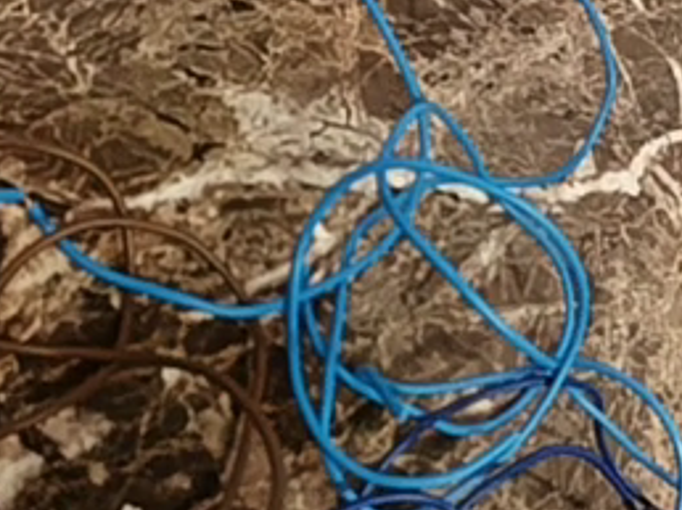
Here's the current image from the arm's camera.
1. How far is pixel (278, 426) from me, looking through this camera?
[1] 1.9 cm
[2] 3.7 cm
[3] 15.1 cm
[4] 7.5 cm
3
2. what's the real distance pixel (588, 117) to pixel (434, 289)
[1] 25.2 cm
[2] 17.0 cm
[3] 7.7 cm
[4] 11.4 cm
3
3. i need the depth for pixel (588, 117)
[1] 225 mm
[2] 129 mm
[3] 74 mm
1
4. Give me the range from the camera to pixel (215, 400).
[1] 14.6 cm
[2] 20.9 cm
1
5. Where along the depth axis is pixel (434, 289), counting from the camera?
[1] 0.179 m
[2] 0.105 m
1
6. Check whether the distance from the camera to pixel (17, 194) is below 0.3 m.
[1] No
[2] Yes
2
